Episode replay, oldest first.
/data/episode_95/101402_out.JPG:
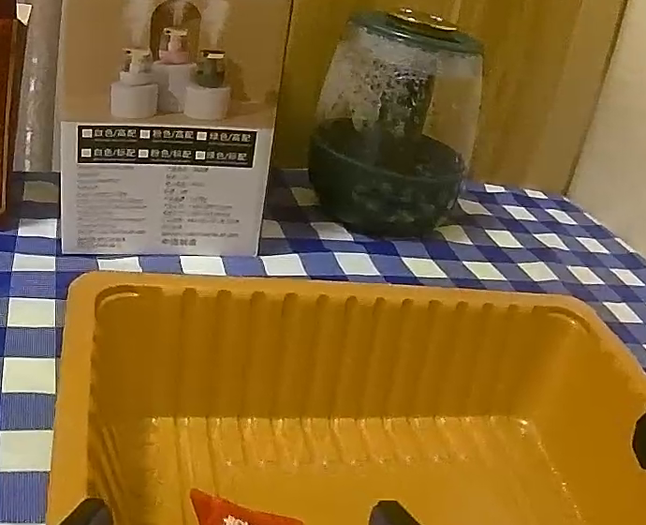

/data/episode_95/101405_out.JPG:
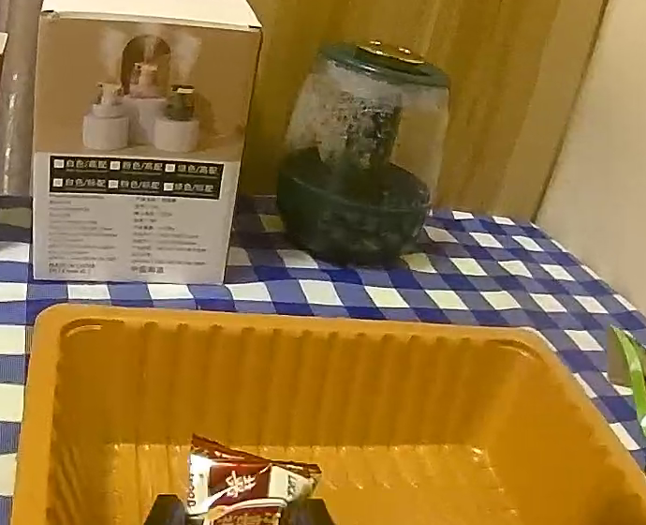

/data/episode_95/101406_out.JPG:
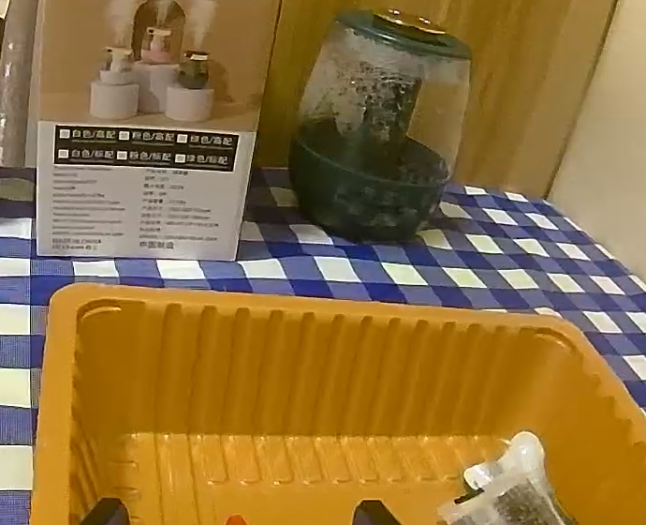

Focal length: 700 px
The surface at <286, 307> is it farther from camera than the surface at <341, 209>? no
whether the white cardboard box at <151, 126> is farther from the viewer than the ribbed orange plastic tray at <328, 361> yes
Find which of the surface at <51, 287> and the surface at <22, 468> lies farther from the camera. the surface at <51, 287>
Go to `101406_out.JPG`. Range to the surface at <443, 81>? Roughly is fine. 19 inches
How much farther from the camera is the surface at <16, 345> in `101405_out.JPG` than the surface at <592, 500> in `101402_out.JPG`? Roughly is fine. 2 inches
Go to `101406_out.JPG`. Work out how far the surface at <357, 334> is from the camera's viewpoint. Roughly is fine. 13 inches
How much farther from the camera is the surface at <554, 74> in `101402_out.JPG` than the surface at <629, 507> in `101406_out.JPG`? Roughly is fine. 15 inches
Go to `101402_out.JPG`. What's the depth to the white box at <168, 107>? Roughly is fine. 16 inches
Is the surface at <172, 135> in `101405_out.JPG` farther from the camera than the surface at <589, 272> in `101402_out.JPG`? no
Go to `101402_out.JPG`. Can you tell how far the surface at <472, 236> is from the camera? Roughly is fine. 23 inches
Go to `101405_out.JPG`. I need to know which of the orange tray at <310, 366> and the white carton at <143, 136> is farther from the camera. the white carton
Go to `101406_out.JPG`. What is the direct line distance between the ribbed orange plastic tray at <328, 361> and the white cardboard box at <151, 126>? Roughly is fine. 7 inches
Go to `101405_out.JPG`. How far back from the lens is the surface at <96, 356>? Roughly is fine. 12 inches
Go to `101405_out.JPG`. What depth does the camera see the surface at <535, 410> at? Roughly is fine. 14 inches
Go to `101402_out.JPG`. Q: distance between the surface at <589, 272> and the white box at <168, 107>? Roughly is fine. 15 inches
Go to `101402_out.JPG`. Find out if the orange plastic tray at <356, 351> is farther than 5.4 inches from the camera yes
